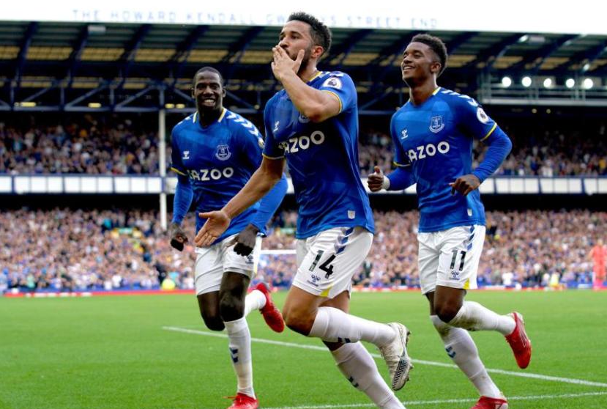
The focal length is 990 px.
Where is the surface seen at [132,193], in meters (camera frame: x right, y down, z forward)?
(-8.98, -0.60, 52.15)

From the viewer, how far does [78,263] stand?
46713 millimetres

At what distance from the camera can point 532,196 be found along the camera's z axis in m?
58.9

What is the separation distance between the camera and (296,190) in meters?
6.46

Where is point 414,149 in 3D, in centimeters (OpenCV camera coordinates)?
(88, -43, 784)

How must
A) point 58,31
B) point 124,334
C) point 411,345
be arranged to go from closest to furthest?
point 411,345 < point 124,334 < point 58,31

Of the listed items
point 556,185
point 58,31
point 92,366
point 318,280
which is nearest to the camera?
point 318,280

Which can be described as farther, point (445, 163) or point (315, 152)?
point (445, 163)

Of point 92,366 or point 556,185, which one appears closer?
point 92,366

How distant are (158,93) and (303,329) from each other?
1917 inches

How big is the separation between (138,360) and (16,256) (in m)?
35.2

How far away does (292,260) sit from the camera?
49778 millimetres

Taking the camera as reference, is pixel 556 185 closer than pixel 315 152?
No

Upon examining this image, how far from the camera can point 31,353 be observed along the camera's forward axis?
14.2 metres

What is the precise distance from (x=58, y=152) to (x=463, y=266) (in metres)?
47.0

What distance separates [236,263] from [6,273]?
126 ft

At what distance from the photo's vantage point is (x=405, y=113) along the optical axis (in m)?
7.96

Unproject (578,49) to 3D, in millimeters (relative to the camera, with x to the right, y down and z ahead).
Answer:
(14570, -8196, 52181)

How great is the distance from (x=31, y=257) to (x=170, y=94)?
12345 mm

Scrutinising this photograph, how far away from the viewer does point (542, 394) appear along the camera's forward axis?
8467mm

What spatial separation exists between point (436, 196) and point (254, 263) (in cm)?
186

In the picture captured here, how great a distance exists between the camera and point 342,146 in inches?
246

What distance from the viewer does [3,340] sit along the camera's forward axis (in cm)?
1686
